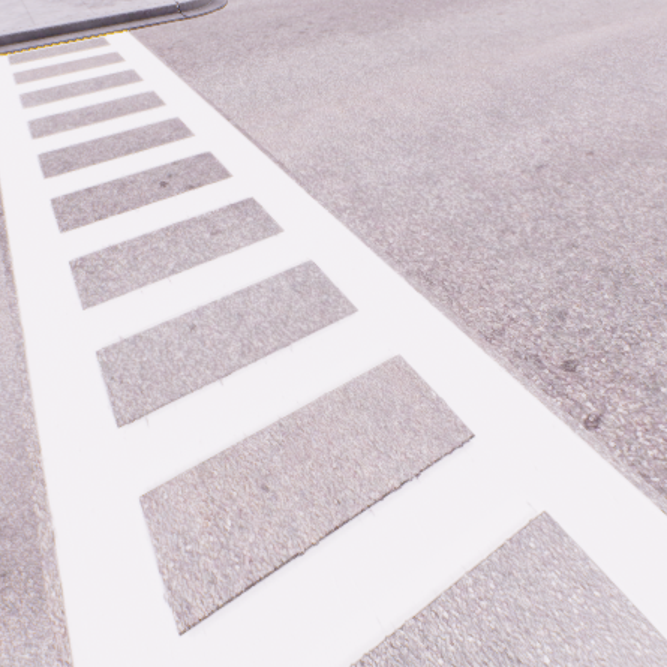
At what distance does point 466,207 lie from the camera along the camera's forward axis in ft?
15.5

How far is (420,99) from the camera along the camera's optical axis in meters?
6.73

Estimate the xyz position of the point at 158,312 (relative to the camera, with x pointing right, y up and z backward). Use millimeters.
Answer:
(-1432, 189, -4153)

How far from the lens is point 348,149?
586cm

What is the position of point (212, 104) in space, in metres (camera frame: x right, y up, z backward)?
(-1.82, 3.51, -7.33)

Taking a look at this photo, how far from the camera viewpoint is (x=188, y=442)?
3.24 metres

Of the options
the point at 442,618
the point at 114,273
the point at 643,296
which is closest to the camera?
the point at 442,618

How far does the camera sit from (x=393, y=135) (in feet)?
19.7

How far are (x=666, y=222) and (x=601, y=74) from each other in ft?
13.3

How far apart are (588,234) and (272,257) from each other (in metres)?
2.95

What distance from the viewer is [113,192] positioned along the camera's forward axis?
5.68 m

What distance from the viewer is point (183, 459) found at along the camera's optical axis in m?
3.16

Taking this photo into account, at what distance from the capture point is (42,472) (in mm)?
3238

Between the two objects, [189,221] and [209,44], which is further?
[209,44]

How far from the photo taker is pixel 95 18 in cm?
1082

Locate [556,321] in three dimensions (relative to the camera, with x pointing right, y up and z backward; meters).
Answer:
(1.73, 0.10, -3.53)

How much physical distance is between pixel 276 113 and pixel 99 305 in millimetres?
4066

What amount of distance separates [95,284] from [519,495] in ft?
12.8

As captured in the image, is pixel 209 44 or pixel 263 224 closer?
pixel 263 224

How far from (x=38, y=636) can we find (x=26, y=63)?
35.4 ft

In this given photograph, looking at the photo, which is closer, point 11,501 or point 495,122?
point 11,501

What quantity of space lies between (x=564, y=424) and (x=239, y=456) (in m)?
2.06

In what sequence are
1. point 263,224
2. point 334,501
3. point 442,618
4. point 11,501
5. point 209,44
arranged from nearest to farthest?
point 442,618 < point 334,501 < point 11,501 < point 263,224 < point 209,44
